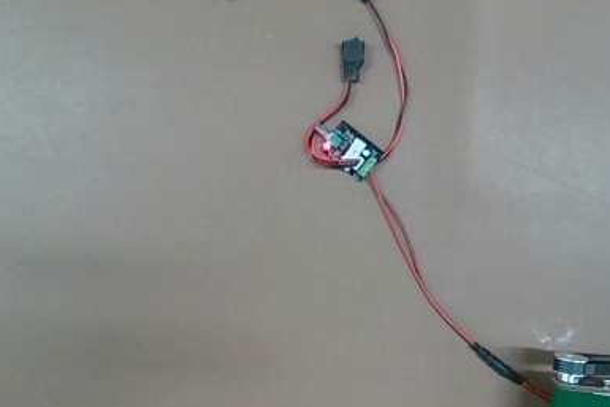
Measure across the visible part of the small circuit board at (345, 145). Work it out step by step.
Actual size ≈ 5.1 cm
Endpoints: (330, 133), (373, 169)
Size in pixels = √((373 - 330)² + (169 - 133)²) = 56 px
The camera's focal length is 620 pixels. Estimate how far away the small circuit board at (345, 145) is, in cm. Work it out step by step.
Distance = focal length · actual size / size in pixels = 620 · 5.1 / 56 = 56.5 cm
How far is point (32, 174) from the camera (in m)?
0.580
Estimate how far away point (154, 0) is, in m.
0.565
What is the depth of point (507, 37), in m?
0.564
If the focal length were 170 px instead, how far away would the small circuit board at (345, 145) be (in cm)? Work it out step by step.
Distance = focal length · actual size / size in pixels = 170 · 5.1 / 56 = 15.5 cm
